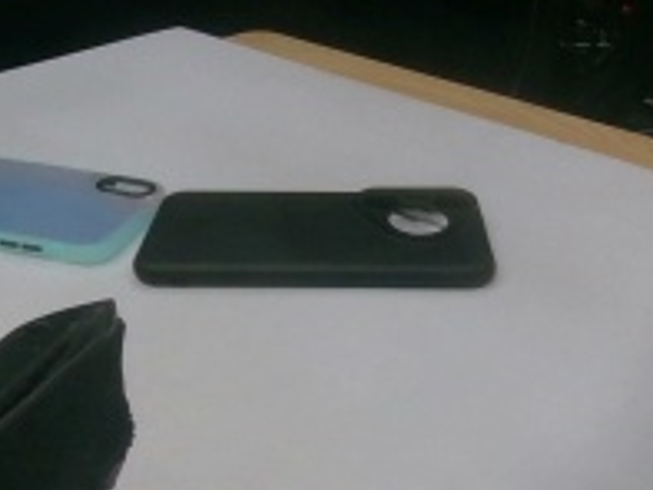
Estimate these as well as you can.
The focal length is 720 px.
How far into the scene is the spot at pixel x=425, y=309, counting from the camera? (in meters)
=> 0.308 m
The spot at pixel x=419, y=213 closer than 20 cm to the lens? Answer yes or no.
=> no
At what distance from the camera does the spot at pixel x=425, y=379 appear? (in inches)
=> 10.6 in
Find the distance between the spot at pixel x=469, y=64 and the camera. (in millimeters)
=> 1571 mm
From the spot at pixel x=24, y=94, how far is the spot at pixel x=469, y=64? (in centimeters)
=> 119.2 cm
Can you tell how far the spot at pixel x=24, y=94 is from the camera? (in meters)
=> 0.538 m
